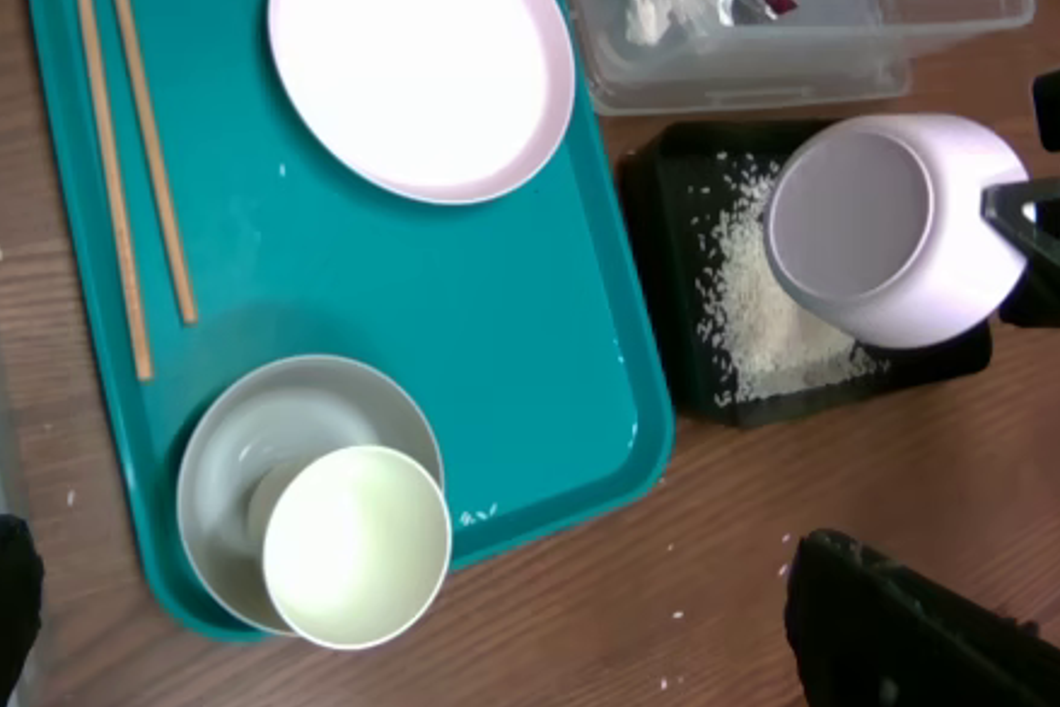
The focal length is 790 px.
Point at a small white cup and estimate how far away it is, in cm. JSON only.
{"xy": [348, 507], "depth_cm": 30.7}
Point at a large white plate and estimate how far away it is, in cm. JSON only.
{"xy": [418, 25], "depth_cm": 45.5}
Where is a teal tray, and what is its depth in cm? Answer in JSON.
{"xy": [476, 300], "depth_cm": 44.3}
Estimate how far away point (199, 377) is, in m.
0.376
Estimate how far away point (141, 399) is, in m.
0.364
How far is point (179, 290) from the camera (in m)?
0.376
